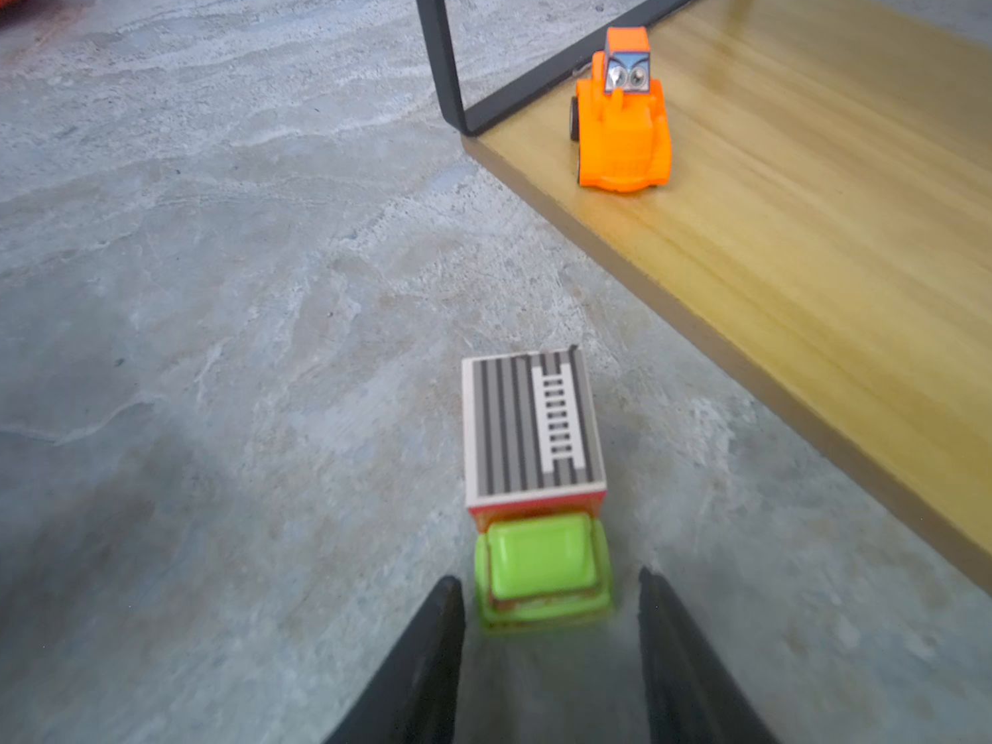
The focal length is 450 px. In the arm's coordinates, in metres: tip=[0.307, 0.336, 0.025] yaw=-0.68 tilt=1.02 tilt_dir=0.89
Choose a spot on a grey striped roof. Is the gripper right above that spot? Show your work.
Grey striped roof: pixel (534, 486)
Going straight down, the gripper lands at: (545, 600)
Offset right in the picture ≈ -0.002 m
Offset up in the picture ≈ 0.015 m
Picture right, in the arm's axes = (cos(yaw), sin(yaw)) = (cos(-0.68), sin(-0.68)) = (0.778, -0.629)
Picture up, in the arm's axes = (-sin(yaw), cos(yaw)) = (0.629, 0.778)
Move = offset right * picture right + offset up * picture up = -0.002 * (0.778, -0.629) + 0.015 * (0.629, 0.778) = (0.008, 0.013) m
Goal = tip + move = (0.307, 0.336) + (0.008, 0.013) = (0.315, 0.349) m
Length of the move = sqrt(0.008^2 + 0.013^2) = 0.015 m
Lined up (within 0.02 m)? 0.015 < 0.02, so yes
